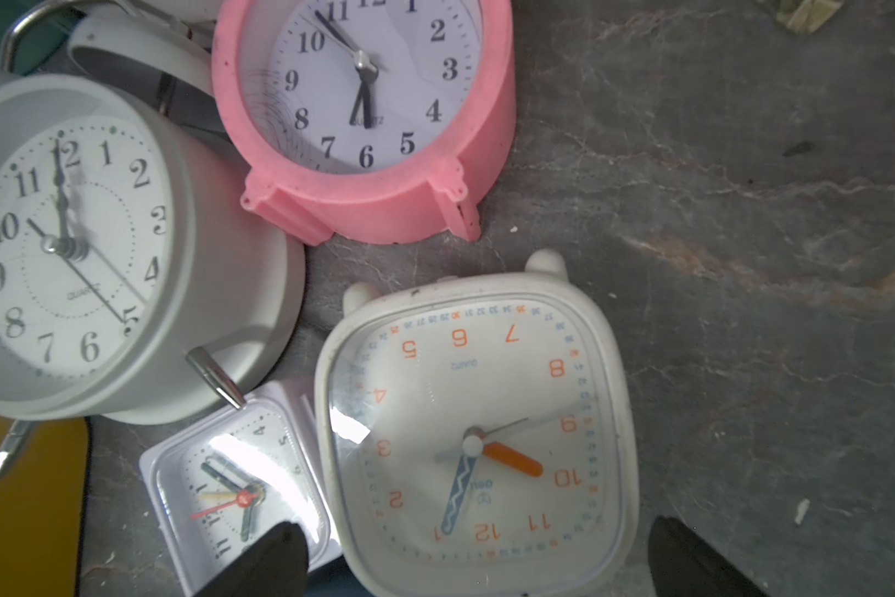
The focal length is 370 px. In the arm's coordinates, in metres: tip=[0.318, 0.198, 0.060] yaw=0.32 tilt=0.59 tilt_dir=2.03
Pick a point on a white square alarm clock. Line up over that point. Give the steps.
White square alarm clock: at (473, 440)
Spot straight below the gripper: (484, 513)
Error right in the image ~ -0.003 m
Error up in the image ~ 0.021 m
Image right, in the arm's axes = (cos(yaw), sin(yaw)) = (cos(0.32), sin(0.32)) = (0.949, 0.315)
Image up, in the arm's axes = (-sin(yaw), cos(yaw)) = (-0.315, 0.949)
Move = error right * image right + error up * image up = -0.003 * (0.949, 0.315) + 0.021 * (-0.315, 0.949) = (-0.009, 0.019) m
Goal = tip + move = (0.318, 0.198) + (-0.009, 0.019) = (0.309, 0.217) m
Length of the move = sqrt((-0.009)**2 + 0.019**2) = 0.021 m
Lined up before moving (within 0.02 m)? 0.021 >= 0.02, so no
